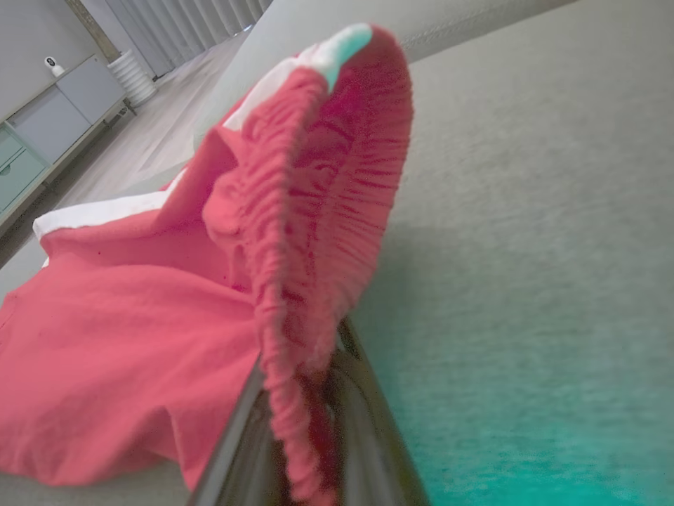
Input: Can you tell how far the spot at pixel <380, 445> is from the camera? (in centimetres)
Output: 6cm
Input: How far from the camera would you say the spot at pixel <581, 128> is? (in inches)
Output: 5in
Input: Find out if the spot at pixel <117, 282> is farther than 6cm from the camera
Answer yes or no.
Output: yes
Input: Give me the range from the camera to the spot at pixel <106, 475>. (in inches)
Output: 4in
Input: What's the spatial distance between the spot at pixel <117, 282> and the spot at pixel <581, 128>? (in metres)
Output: 0.20m
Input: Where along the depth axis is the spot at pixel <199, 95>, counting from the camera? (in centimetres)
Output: 224cm
